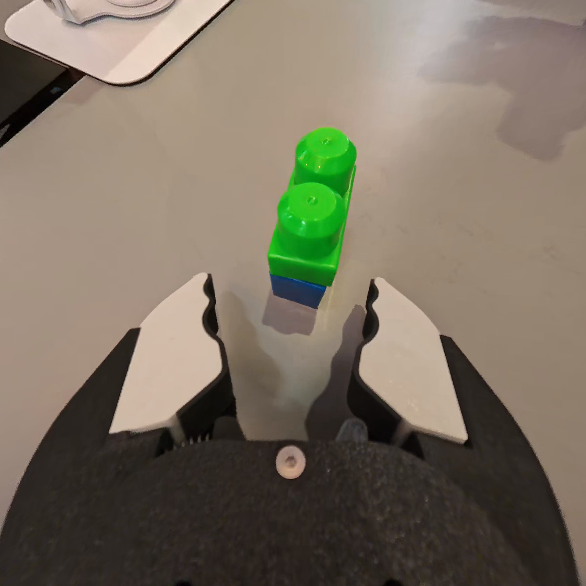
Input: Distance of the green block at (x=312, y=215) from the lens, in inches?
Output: approx. 3.6 in
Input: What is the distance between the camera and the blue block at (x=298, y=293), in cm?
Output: approx. 13.9 cm
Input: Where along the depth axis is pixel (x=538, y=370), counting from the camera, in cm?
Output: approx. 15.2 cm
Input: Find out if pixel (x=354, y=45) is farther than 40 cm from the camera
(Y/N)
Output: N
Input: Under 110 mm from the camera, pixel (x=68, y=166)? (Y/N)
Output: N
